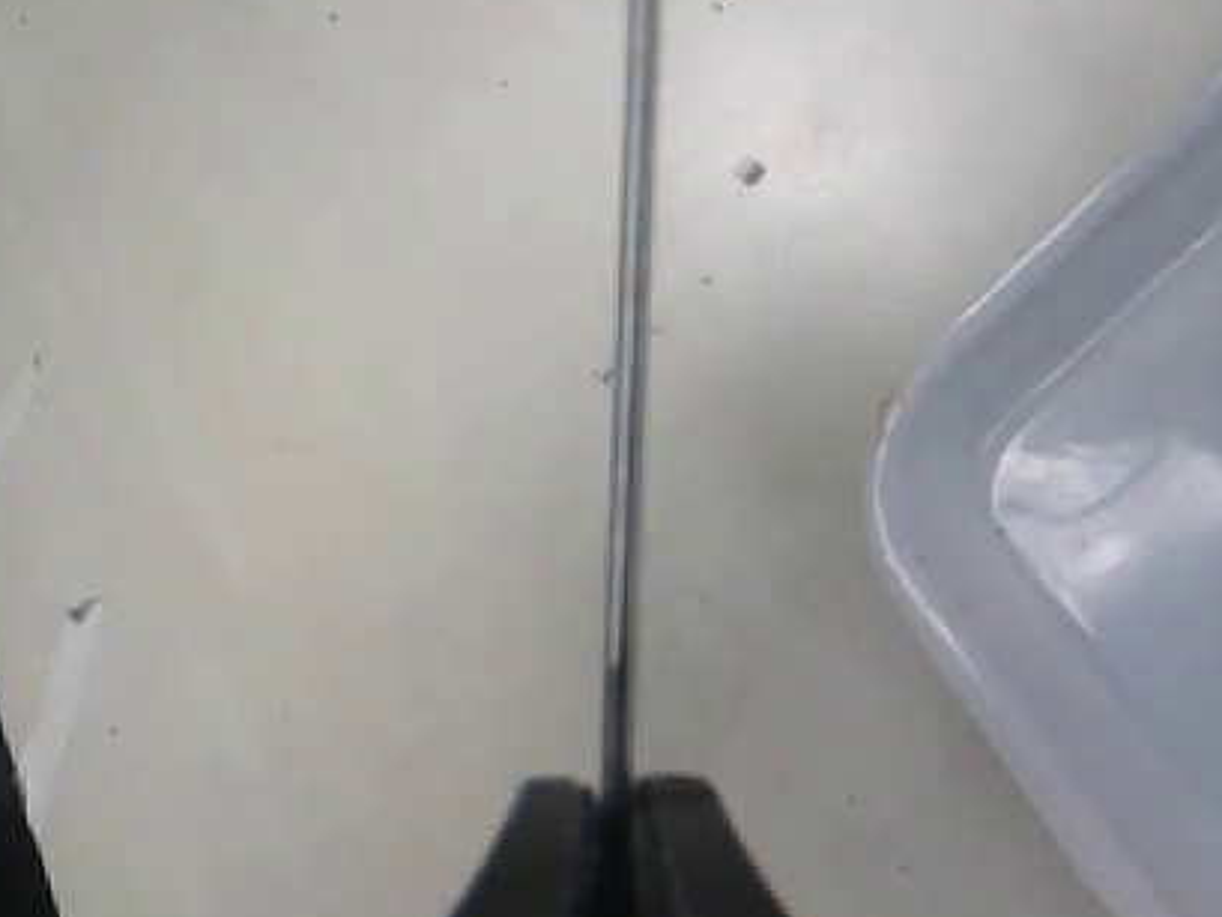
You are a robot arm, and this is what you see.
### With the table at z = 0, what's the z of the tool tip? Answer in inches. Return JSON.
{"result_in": 5}

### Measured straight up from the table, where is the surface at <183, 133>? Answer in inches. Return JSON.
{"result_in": 0}

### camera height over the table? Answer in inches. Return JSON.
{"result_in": 9}

